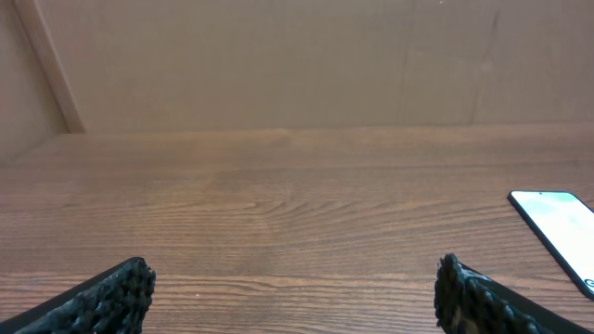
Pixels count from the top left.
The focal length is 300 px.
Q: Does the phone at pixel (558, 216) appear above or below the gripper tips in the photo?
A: The phone at pixel (558, 216) appears above the gripper tips in the photo.
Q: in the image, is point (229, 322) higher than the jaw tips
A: No.
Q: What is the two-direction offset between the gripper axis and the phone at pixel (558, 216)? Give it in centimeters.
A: To center the phone at pixel (558, 216) on the tool axis, the gripper moves 30.0 centimeters right and 13.0 centimeters down.
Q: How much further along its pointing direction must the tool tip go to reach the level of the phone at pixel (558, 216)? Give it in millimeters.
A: Depth-wise, along the approach, the phone at pixel (558, 216) lies in front of the fingers by 214 millimeters.
